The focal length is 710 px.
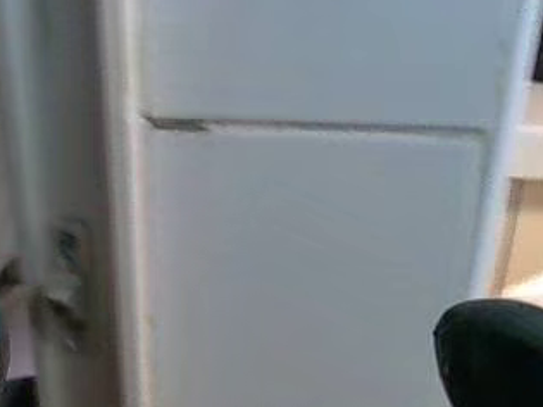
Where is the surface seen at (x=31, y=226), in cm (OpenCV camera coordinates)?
(-9.5, 0.9, 26.7)

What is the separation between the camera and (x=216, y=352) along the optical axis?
0.971 ft

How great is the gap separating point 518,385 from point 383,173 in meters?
0.181

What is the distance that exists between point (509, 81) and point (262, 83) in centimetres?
8.2

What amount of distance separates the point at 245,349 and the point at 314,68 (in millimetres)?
120

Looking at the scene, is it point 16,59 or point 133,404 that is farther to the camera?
point 133,404

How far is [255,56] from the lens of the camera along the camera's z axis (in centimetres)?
24.9

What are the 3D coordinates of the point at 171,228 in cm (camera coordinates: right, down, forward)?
(-4.0, 1.1, 27.5)

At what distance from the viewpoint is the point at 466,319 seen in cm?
9.9

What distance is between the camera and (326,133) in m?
0.258

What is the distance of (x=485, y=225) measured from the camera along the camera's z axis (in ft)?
0.881

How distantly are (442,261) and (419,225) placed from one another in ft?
0.057

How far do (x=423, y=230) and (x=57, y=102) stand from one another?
144mm

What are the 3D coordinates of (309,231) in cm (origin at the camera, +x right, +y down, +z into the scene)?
(1.4, 1.2, 27.3)

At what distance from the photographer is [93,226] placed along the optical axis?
0.268 metres

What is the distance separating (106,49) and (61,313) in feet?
0.366

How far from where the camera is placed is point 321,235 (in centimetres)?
27.3

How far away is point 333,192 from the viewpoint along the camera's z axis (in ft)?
0.875

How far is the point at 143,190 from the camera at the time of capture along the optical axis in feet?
0.875
